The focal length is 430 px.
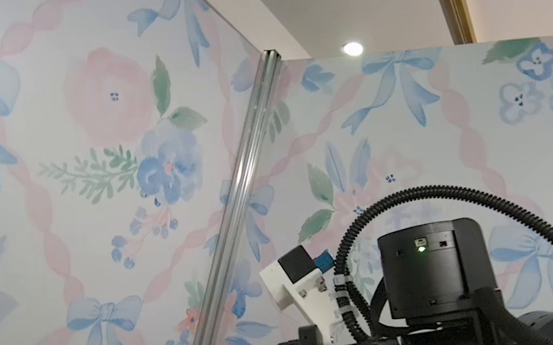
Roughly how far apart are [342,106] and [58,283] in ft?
1.908

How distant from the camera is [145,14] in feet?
2.432

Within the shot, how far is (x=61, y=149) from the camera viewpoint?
629 mm

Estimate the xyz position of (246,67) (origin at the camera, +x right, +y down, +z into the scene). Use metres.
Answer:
(-0.066, -0.194, 0.942)

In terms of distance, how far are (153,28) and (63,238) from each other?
1.172 ft

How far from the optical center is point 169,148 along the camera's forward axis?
2.585 feet

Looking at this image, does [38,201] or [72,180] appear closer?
[38,201]

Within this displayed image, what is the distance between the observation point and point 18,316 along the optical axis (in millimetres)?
578

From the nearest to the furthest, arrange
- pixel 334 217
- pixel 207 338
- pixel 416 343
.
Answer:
pixel 416 343 → pixel 334 217 → pixel 207 338

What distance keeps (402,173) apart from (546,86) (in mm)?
227

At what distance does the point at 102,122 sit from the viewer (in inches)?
26.87

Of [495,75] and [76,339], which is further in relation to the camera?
[495,75]

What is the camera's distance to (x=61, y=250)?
2.064 ft

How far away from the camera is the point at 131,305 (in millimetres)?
734

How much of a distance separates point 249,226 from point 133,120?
31.6 centimetres

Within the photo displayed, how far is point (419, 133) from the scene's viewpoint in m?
0.757

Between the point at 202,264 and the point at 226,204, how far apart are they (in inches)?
5.17

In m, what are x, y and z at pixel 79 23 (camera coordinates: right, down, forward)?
(-0.287, -0.194, 0.652)

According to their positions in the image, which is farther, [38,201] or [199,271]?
[199,271]

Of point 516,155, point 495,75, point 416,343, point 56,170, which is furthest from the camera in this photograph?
point 495,75

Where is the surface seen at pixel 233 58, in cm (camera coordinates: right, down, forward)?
(-9.0, -20.4, 91.0)

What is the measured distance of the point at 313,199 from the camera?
837 mm

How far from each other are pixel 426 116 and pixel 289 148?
0.886 ft
